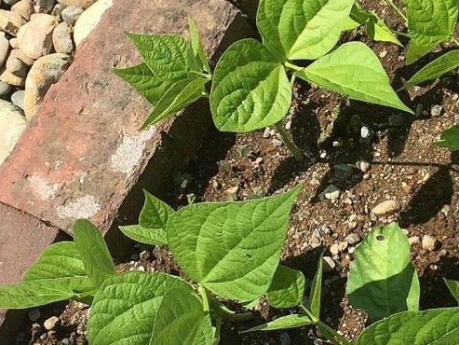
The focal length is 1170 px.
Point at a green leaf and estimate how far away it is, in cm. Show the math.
Location: (232, 243)
Edges: (174, 256), (286, 230)
Apparent size = sqrt((286 - 174)^2 + (256 - 230)^2) = 115 px
Actual size: about 7.2 cm
Depth = focal length * actual size / apparent size = 1170 * 7.2 / 115 = 73.3 cm
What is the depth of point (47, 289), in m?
0.81
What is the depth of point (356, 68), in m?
0.82
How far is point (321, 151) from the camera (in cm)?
100.7
